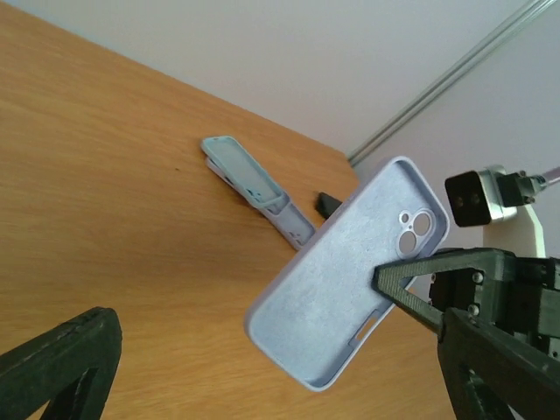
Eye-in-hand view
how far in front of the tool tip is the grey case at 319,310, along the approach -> 0.093 meters.
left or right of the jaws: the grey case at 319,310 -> Right.
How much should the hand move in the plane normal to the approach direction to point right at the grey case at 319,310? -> 0.024 meters to the right, then 0.078 meters down.
